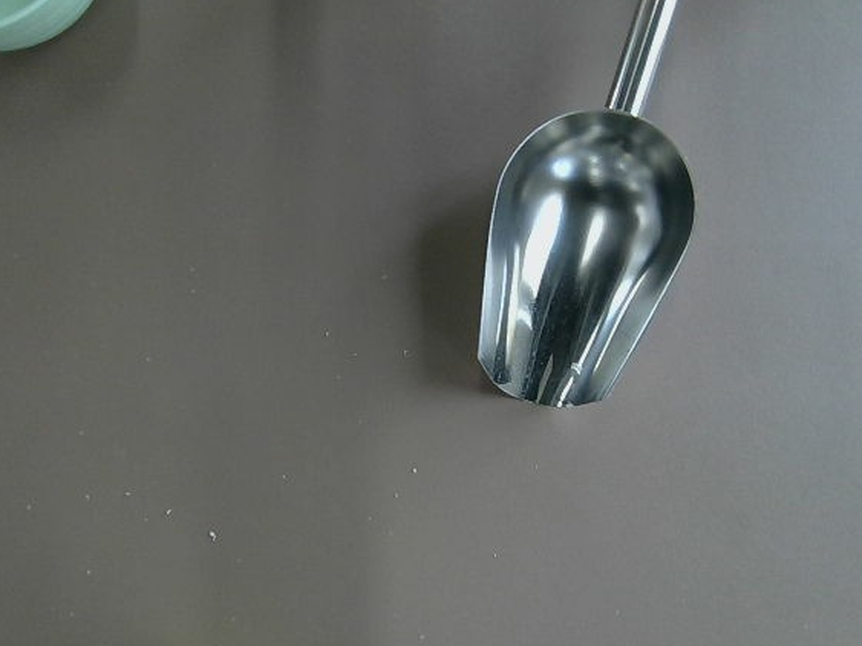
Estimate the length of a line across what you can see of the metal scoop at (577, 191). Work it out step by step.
Actual span ≈ 9.3 cm
Opposite edges: (503, 173), (690, 220)
Apparent span = √((690 - 503)² + (220 - 173)²) = 193 px
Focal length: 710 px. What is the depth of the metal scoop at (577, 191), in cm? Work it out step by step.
Depth = focal length × actual span / apparent span = 710 × 9.3 / 193 = 34.2 cm
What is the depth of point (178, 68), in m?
0.395
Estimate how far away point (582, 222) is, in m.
0.363
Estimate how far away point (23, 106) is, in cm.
39.6
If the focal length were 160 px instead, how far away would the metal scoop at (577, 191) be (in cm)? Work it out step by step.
Depth = focal length × actual span / apparent span = 160 × 9.3 / 193 = 7.7 cm
